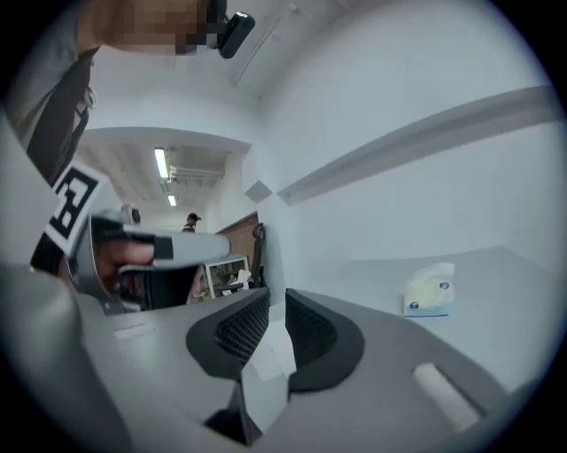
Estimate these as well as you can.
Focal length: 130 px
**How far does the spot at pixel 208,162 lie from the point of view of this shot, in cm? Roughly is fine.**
That's 333 cm.

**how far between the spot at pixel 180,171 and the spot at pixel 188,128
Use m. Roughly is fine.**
It comes to 2.35 m.

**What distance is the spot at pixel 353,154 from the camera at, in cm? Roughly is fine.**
Roughly 82 cm from the viewpoint.

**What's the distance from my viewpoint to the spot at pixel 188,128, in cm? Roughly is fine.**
106 cm from the camera.

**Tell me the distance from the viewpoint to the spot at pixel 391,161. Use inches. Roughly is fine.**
28 in from the camera.

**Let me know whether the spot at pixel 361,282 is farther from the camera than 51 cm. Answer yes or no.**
yes

